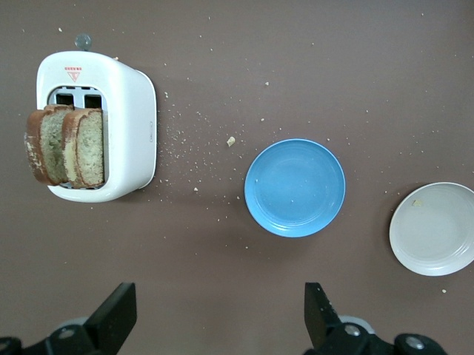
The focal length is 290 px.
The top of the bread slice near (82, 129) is 234 millimetres above the work surface.
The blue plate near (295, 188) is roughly 196 millimetres across.
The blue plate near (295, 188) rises 20 millimetres from the work surface.
